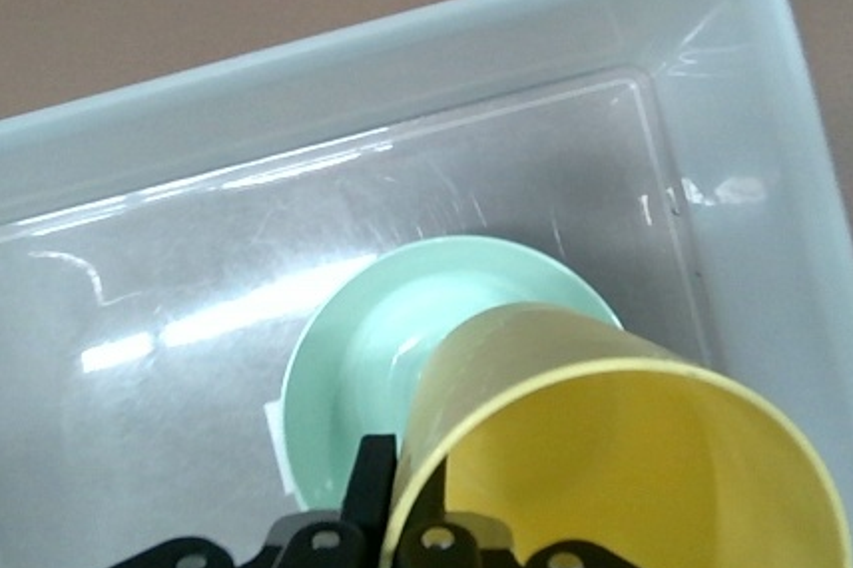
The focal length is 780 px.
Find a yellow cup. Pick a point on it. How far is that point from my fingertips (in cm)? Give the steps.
Where the fingertips would meet: at (400, 511), depth ≈ 16.4 cm
Yellow cup: at (576, 431), depth ≈ 21.2 cm
Ahead = object depth - fingertip depth = 21.2 - 16.4 = 4.8 cm
Right of the fingertips ≈ 4.5 cm
Down from the fingertips ≈ -0.4 cm
Distance = sqrt(ahead^2 + right^2 + down^2) = sqrt(4.8^2 + 4.5^2 + (-0.4)^2) = 6.6 cm
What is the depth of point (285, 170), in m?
0.299
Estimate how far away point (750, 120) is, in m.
0.226
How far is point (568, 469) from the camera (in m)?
0.211
